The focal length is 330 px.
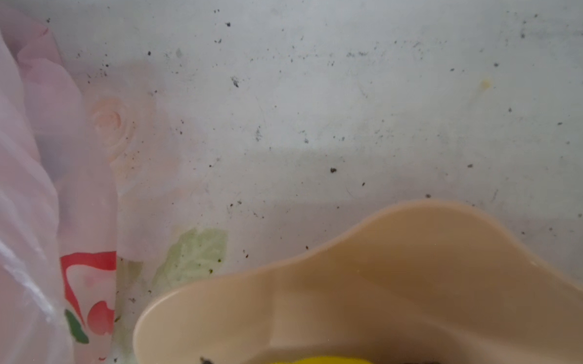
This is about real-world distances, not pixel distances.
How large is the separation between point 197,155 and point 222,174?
1.9cm

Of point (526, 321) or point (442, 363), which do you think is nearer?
point (526, 321)

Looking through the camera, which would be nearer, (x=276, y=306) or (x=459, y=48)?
(x=276, y=306)

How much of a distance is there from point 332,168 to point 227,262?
7.5 cm

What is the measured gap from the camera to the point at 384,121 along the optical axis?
0.161 metres

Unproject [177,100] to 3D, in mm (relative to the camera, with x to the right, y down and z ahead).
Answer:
(-64, -43, 196)

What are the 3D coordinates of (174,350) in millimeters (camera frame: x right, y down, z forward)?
(-43, 59, 125)

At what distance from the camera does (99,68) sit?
0.213m

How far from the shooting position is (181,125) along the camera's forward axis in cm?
19.4

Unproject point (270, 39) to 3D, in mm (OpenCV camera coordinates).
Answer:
(-11, -71, 181)

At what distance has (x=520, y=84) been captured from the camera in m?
0.143

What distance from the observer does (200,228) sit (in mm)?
188

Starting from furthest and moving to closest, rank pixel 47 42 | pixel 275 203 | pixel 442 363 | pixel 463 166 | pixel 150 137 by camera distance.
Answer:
1. pixel 47 42
2. pixel 150 137
3. pixel 275 203
4. pixel 463 166
5. pixel 442 363

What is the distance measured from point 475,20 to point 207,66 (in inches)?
5.53

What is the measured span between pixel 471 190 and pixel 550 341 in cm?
6.6

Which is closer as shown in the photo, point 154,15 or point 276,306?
point 276,306

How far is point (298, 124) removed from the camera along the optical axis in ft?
0.570

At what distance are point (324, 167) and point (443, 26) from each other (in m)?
0.086

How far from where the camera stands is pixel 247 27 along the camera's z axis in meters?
0.185

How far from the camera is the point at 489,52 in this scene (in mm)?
148

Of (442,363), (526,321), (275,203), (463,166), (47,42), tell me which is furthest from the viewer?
(47,42)

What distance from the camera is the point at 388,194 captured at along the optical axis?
0.521ft

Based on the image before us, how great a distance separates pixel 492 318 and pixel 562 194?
0.233 ft
